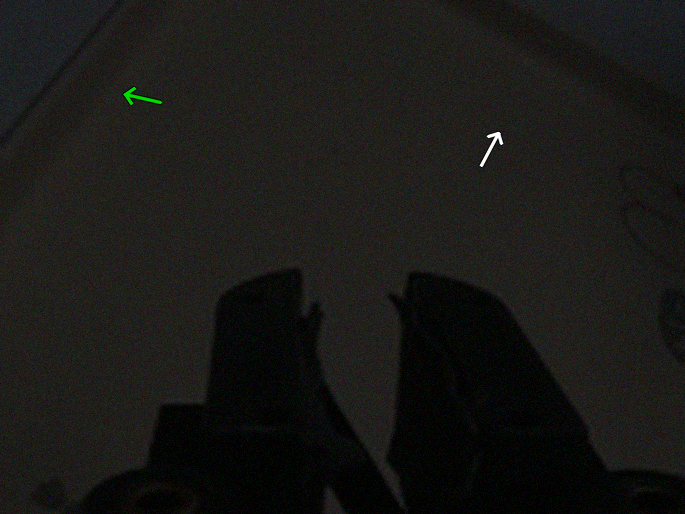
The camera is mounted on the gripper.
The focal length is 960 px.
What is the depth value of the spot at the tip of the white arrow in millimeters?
312 mm
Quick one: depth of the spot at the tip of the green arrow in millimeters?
242 mm
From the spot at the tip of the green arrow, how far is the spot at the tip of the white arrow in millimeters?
126 mm
